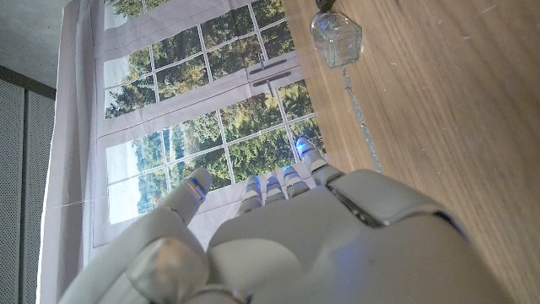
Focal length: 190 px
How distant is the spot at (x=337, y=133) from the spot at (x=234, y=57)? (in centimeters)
44.1 cm
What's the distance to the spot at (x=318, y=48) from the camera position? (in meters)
0.268 m
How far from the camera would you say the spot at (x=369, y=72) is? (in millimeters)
229 mm
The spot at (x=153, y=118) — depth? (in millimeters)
634 mm
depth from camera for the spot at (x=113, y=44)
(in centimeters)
73.7 cm
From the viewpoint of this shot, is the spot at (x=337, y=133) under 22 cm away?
No
